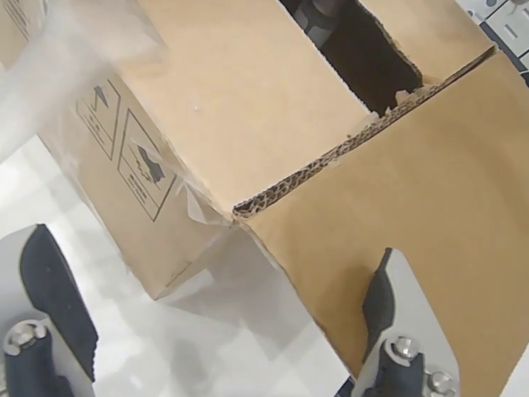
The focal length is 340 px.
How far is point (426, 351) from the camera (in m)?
0.086
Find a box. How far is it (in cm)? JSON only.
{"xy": [404, 134], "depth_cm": 16.4}
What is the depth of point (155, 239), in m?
0.180
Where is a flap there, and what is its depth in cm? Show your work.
Pixel: (474, 184)
Opposite edges: (376, 136), (525, 346)
Size in pixels = sqrt((525 - 376)^2 + (346 - 136)^2) = 257 px
Actual size ≈ 12.0 cm
Distance from the camera = focal length * actual size / size in pixels = 340 * 12.0 / 257 = 15.9 cm
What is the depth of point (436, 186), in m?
0.157
